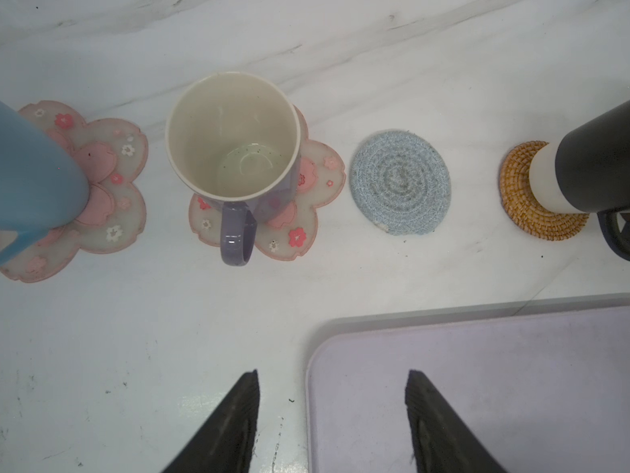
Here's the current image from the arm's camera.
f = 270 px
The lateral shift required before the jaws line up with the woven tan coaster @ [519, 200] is twenty centimetres to the right.
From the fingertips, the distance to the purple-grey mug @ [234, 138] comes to twenty-two centimetres.
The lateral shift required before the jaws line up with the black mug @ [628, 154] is twenty-one centimetres to the right.
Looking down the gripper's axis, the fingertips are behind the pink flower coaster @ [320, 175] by twenty-one centimetres.
